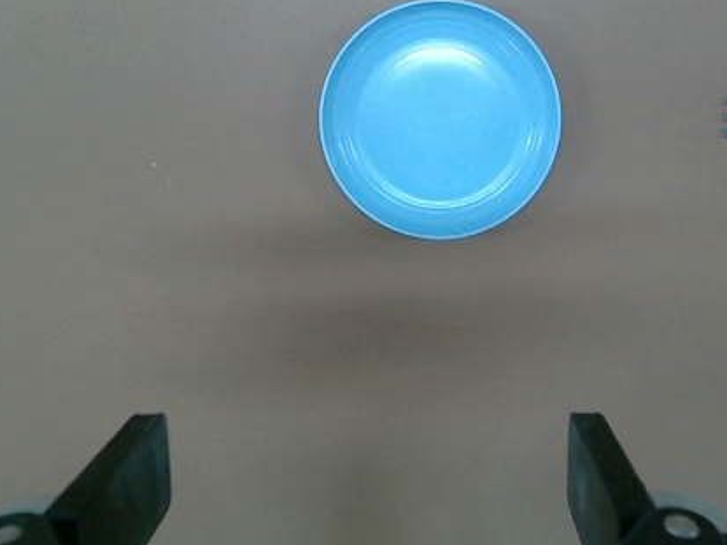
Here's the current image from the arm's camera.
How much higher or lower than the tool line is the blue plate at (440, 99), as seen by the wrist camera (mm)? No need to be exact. 88 mm up
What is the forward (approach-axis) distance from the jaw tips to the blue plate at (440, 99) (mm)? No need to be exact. 415 mm
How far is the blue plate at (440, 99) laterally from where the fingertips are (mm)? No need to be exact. 32 mm to the right
